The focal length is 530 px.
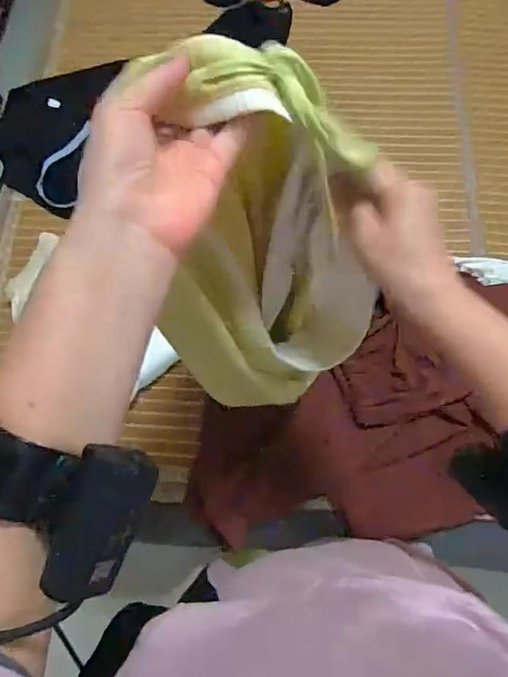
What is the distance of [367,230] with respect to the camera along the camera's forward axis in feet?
1.239

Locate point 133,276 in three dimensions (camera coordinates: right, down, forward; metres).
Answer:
(-0.062, -0.032, 0.274)

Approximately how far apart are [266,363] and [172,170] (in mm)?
316

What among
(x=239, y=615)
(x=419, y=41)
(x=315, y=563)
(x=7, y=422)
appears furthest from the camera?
(x=419, y=41)

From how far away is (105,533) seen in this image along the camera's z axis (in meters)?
0.257

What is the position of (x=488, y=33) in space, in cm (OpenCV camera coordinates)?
(57.8, -75.0, 127.3)

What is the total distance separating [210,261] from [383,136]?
1.060 metres

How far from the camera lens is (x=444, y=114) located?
1243 mm

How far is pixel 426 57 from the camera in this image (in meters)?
1.198

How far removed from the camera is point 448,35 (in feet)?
3.806

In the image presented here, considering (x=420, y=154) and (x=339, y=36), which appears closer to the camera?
(x=339, y=36)

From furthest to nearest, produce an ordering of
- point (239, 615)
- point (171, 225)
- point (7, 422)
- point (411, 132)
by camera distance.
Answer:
1. point (411, 132)
2. point (239, 615)
3. point (171, 225)
4. point (7, 422)

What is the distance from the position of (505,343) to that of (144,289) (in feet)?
0.788

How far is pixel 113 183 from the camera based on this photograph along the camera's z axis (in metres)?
0.265

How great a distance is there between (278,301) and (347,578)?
25.1 centimetres

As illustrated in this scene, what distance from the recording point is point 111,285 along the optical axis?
0.267 meters

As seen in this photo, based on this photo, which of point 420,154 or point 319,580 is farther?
point 420,154

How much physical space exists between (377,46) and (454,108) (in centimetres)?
22.8

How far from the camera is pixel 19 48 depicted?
5.090ft

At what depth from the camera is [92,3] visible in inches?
46.96

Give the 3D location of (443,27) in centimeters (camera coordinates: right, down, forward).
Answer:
(42.0, -68.9, 114.8)

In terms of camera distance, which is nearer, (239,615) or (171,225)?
(171,225)

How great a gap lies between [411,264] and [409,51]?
1054 millimetres
